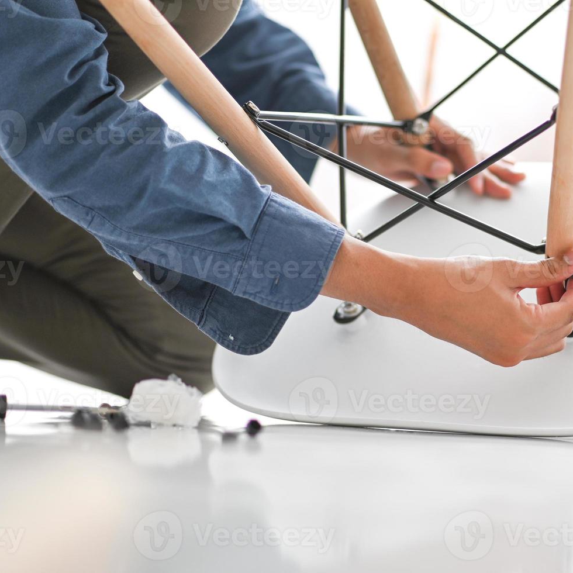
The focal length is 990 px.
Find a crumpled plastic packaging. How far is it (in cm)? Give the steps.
Location: (165, 403)
Opposite edges: (129, 401), (199, 405)
Span in pixels = sqrt((199 - 129)^2 + (405 - 401)^2) = 70 px
Actual span ≈ 5.8 cm
Distance = focal length * actual span / span in pixels = 990 * 5.8 / 70 = 82.0 cm
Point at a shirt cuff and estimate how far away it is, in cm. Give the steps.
Location: (288, 256)
Opposite edges: (265, 306), (309, 210)
Span in pixels = sqrt((309 - 265)^2 + (306 - 210)^2) = 106 px
Actual span ≈ 6.6 cm
Distance = focal length * actual span / span in pixels = 990 * 6.6 / 106 = 61.6 cm
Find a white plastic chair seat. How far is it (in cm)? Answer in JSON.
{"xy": [553, 385], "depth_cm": 73.0}
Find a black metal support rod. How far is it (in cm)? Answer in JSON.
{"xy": [435, 205], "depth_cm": 71.1}
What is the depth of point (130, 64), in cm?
77.0
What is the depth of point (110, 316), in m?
1.010
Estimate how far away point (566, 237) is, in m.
0.671
